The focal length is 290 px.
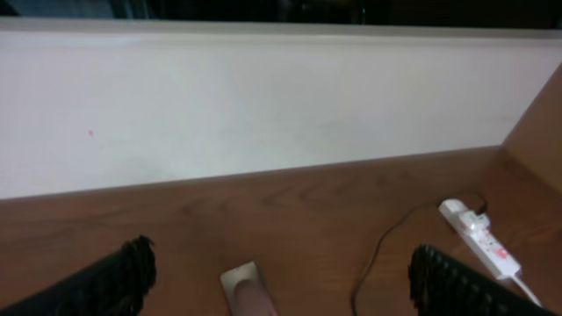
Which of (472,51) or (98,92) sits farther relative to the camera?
(472,51)

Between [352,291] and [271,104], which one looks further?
[271,104]

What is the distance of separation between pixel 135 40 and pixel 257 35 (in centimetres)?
21.7

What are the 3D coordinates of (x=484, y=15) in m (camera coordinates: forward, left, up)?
(0.863, -0.615, 0.438)

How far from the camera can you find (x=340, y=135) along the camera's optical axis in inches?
30.38

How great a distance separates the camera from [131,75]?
1.741 feet

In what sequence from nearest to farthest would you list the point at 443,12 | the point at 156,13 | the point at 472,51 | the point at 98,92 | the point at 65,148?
the point at 98,92, the point at 65,148, the point at 156,13, the point at 472,51, the point at 443,12

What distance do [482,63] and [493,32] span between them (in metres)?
0.075

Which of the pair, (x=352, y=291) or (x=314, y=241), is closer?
(x=352, y=291)

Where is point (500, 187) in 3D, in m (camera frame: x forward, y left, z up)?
(0.857, -0.661, -0.088)

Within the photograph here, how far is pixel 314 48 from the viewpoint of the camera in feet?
1.935

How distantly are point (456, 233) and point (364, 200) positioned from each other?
0.764 ft

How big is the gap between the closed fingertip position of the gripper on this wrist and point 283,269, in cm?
53.3

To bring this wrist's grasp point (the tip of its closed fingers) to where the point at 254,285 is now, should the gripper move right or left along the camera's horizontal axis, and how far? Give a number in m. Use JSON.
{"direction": "left", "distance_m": 0.055}

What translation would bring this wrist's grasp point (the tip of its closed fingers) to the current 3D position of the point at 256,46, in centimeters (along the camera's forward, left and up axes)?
(46.1, 5.1, 25.4)

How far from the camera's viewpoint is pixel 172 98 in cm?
58.1

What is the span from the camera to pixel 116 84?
21.04 inches

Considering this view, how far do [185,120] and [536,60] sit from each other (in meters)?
0.946

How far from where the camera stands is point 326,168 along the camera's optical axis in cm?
84.2

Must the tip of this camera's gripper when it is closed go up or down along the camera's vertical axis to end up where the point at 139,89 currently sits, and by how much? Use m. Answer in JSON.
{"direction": "up", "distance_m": 0.167}

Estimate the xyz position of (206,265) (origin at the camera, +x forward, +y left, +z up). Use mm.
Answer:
(582, 156, -219)

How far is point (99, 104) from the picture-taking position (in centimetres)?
55.0

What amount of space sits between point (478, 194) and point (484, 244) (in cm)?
21.8

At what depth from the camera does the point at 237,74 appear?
22.92 inches

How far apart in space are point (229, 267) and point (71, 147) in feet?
1.363

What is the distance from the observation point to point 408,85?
0.718 m

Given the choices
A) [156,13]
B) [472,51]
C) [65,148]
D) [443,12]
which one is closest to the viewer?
[65,148]
